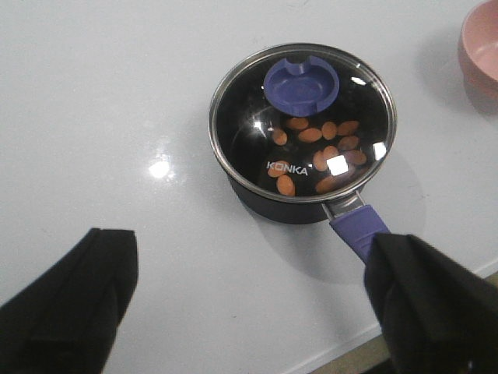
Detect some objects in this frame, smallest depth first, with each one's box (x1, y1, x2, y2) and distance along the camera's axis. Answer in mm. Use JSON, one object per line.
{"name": "brown almond", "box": [276, 175, 295, 196], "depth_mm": 341}
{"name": "brown almond", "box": [344, 150, 366, 165], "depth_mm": 343}
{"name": "brown almond", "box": [313, 150, 328, 171], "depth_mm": 348}
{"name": "brown almond", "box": [268, 161, 289, 178], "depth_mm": 349}
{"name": "brown almond", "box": [323, 146, 339, 161], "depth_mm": 352}
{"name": "brown almond", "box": [338, 136, 359, 151], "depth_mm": 353}
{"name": "brown almond", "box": [337, 121, 359, 136], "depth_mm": 360}
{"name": "brown almond", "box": [298, 128, 322, 143], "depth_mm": 363}
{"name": "brown almond", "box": [321, 122, 338, 140], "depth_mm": 363}
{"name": "brown almond", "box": [272, 128, 287, 146], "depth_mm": 364}
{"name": "glass lid", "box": [209, 44, 396, 203], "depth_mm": 364}
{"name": "pink bowl", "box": [458, 0, 498, 100], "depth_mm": 460}

